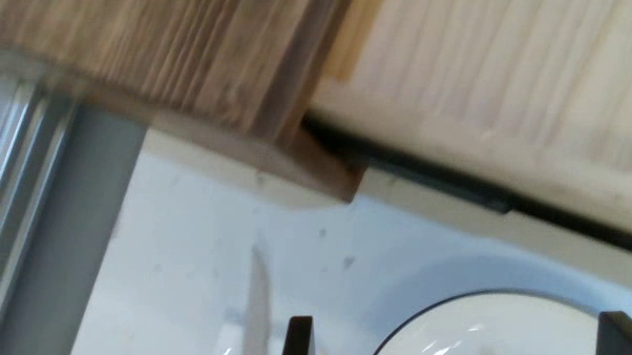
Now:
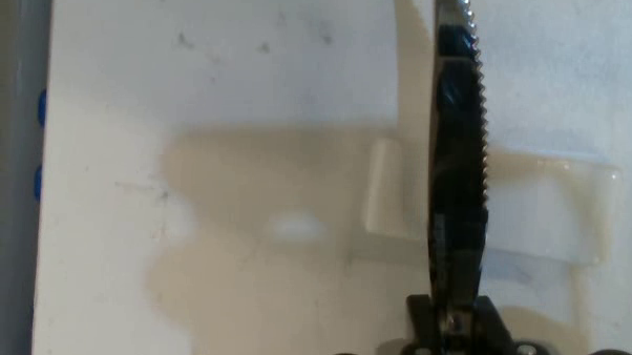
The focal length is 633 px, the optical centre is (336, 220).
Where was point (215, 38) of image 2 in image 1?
[167, 274]
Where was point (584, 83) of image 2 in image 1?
[319, 318]
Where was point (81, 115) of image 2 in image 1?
[102, 301]
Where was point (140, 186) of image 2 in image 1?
[118, 339]
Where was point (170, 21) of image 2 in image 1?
[150, 264]
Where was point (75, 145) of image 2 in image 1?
[95, 315]
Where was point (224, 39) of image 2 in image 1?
[170, 275]
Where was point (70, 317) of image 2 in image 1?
out of view
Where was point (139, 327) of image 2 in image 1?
out of view
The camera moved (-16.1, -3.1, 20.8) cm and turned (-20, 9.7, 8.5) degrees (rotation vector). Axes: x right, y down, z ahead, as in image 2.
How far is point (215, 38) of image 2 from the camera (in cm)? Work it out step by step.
In image 1: (167, 274)
Lens distortion: small
Corrected for the turn = (167, 274) rotated by (20, -9.7, -8.5) degrees = (32, 81)
Parallax in x = 32 − 215 = -183 px
Pixels from centre = 32 − 336 = -304 px
Depth = (focal length × move right − pixels from centre × move ahead) / parallax = (633 × (-16.1) − (-304) × 20.8) / (-183) = (-10191.3 − (-6323.2)) / (-183) = -3868.1 / (-183) = 21.1 cm
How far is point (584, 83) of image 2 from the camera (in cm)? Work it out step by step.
In image 1: (319, 318)
Lens distortion: small
Corrected for the turn = (319, 318) rotated by (20, -9.7, -8.5) degrees = (207, 104)
Parallax in x = 207 − 584 = -377 px
Pixels from centre = 207 − 336 = -129 px
Depth = (focal length × move right − pixels from centre × move ahead) / parallax = (633 × (-16.1) − (-129) × 20.8) / (-377) = (-10191.3 − (-2683.2)) / (-377) = -7508.1 / (-377) = 19.9 cm
